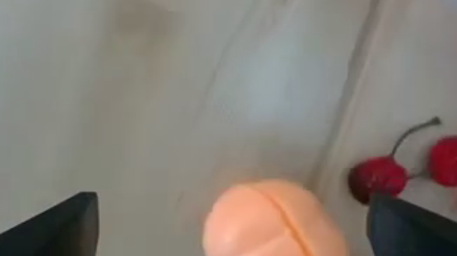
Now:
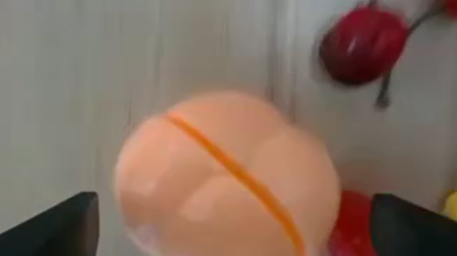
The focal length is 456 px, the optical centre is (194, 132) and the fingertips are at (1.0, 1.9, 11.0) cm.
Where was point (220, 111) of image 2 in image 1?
[291, 196]
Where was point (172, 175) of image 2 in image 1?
[251, 228]
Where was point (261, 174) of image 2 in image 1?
[309, 241]
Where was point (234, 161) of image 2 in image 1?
[295, 229]
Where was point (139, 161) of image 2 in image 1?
[228, 211]
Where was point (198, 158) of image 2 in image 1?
[273, 220]
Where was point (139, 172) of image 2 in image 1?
[228, 219]
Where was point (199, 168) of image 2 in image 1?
[273, 226]
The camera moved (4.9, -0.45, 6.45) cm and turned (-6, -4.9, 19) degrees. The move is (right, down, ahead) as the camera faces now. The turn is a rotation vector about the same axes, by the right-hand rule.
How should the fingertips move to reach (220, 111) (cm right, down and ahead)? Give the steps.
Same point in image 1: (291, 196)
Lens distortion: small
Without the rotation = (291, 196) rotated by (6, 4.9, -19) degrees = (339, 108)
Shift in x = 339 − 220 = 119 px
Pixels from centre = 339 − 194 = 145 px
Depth = (focal length × move right − pixels from centre × move ahead) ÷ shift = (456 × 4.9 − 145 × 6.45) ÷ 119 = (2234.4 − 935.25) ÷ 119 = 1299.15 ÷ 119 = 10.9 cm
Right of the camera = (x − centre x) × depth ÷ focal length = (220 − 194) × 10.9 ÷ 456 = 0.6 cm
Down from the camera = (y − centre y) × depth ÷ focal length = (111 − 132) × 10.9 ÷ 456 = -0.5 cm
From the fingertips = (right, down, depth) − fingertips = (0.6, -0.5, 10.9) − (1.0, 1.9, 11.0) = (-0.4, -2.4, -0.1) cm
Between the fingers? no
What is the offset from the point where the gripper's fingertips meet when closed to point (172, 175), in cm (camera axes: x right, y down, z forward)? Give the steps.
Same point in image 1: (251, 228)
Lens distortion: small
Without the rotation = (251, 228) rotated by (6, 4.9, -19) degrees = (310, 151)
Shift in x = 310 − 172 = 138 px
Pixels from centre = 310 − 194 = 116 px
Depth = (focal length × move right − pixels from centre × move ahead) ÷ shift = (456 × 4.9 − 116 × 6.45) ÷ 138 = (2234.4 − 748.2) ÷ 138 = 1486.2 ÷ 138 = 10.8 cm
Right of the camera = (x − centre x) × depth ÷ focal length = (172 − 194) × 10.8 ÷ 456 = -0.5 cm
Down from the camera = (y − centre y) × depth ÷ focal length = (175 − 132) × 10.8 ÷ 456 = 1.0 cm
From the fingertips = (right, down, depth) − fingertips = (-0.5, 1.0, 10.8) − (1.0, 1.9, 11.0) = (-1.5, -0.9, -0.2) cm
Between the fingers? yes
